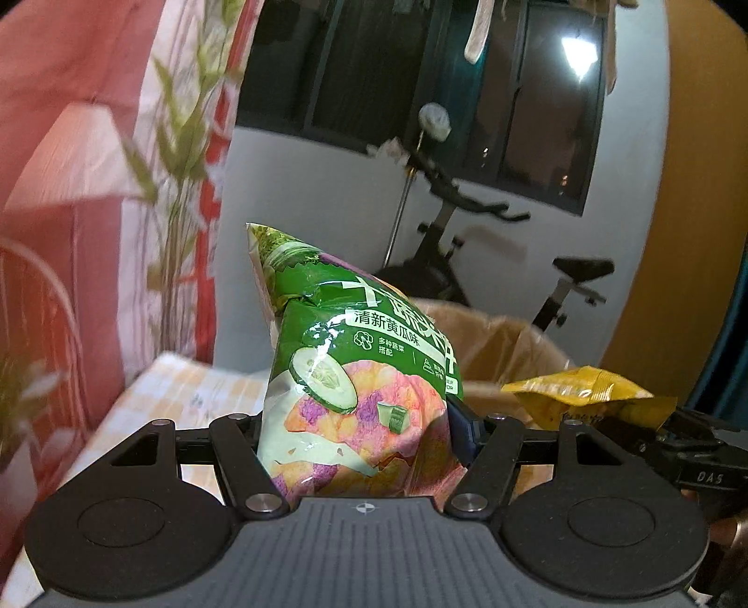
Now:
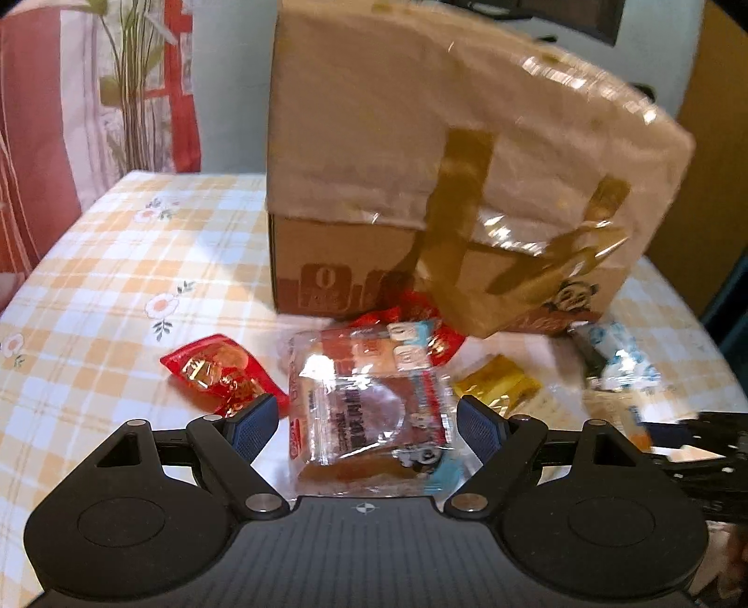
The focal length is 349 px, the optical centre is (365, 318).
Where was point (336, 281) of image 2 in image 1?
hidden
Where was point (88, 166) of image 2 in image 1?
[132, 345]
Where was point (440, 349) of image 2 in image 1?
hidden
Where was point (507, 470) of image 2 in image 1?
on the gripper
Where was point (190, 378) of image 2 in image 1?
hidden
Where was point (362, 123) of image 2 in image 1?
hidden
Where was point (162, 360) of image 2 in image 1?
hidden
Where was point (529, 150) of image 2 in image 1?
hidden
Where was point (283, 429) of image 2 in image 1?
hidden
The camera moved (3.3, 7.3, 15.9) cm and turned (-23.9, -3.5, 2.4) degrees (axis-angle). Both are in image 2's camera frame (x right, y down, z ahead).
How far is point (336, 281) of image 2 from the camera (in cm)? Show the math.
Match in image 1: hidden, so can't triangulate
Depth ≈ 24.0 cm
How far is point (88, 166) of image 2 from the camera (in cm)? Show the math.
Match in image 1: (132, 345)
Lens distortion: too large to triangulate
Depth ≈ 36.1 cm
